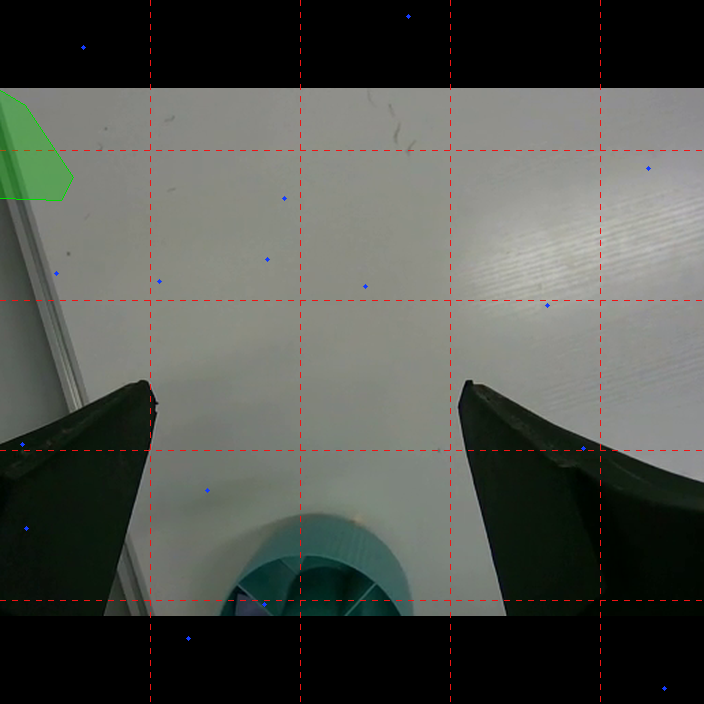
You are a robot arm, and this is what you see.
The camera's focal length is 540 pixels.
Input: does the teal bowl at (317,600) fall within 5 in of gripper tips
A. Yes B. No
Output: B
